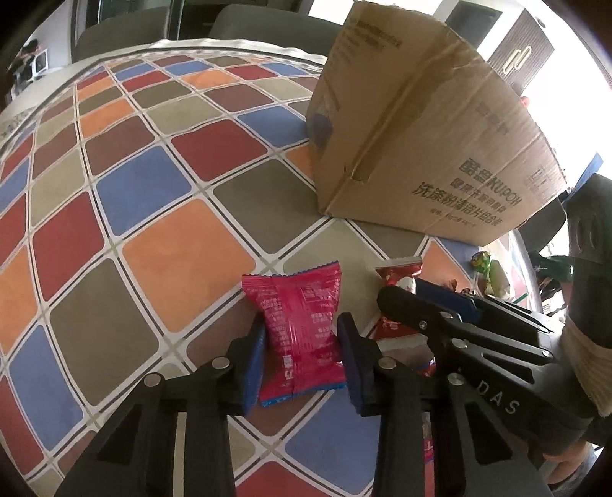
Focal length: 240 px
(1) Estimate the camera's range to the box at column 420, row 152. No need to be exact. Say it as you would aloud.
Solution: Eleven centimetres.
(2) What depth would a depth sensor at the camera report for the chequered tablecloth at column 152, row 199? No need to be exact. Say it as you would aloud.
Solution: Fourteen centimetres.
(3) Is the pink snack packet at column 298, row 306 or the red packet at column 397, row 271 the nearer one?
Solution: The pink snack packet.
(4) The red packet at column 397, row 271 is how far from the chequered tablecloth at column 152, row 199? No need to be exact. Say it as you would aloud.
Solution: Eighteen centimetres.
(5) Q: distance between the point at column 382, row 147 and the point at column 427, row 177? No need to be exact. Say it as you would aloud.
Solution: Four centimetres.
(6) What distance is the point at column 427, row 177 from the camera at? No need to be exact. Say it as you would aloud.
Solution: Thirteen centimetres.
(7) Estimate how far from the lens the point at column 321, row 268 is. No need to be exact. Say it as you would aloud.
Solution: Thirteen centimetres.
